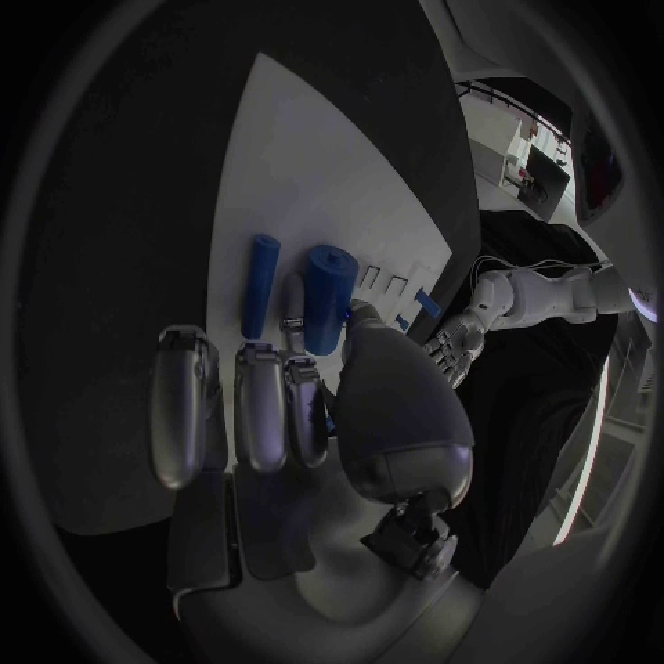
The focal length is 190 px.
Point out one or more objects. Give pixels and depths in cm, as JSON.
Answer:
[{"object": "board", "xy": [318, 152], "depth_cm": 8.0}, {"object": "thinner blue cylinder", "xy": [259, 282], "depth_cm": 9.1}, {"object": "thick blue cylinder", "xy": [327, 296], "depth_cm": 10.5}]

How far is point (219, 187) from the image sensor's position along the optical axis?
64 mm

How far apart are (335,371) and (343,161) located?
18.0 centimetres

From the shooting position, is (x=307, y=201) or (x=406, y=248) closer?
(x=307, y=201)

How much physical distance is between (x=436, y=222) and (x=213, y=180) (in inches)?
9.35

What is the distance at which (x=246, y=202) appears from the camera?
7.5 centimetres

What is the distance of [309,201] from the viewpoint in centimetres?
9.3

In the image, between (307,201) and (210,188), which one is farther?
(307,201)

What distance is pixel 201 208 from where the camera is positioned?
2.54 inches

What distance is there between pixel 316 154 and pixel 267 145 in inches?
1.03

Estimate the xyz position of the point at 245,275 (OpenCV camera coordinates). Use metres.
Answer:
(-0.045, -0.024, 0.095)

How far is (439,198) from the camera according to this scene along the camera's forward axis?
0.17 meters

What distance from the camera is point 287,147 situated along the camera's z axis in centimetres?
7.0

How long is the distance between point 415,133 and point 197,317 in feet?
0.61

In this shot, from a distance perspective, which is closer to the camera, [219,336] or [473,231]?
[219,336]

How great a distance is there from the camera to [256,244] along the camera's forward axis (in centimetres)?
8.2

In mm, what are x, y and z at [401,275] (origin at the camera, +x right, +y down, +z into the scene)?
(87, -52, 207)

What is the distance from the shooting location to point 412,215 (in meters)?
0.16
